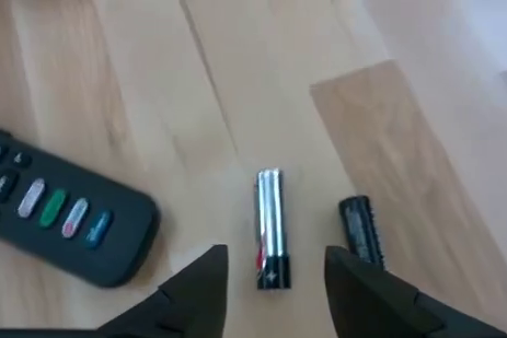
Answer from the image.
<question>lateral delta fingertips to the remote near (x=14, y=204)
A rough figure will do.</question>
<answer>Left: 10 cm.</answer>
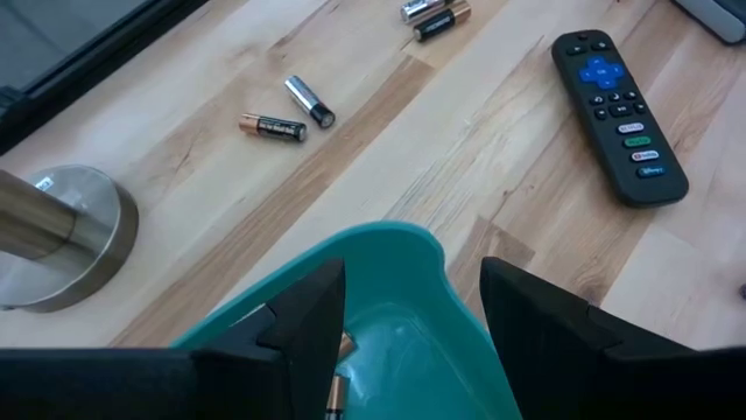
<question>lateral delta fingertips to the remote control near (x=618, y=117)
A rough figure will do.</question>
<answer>Right: 14 cm.</answer>
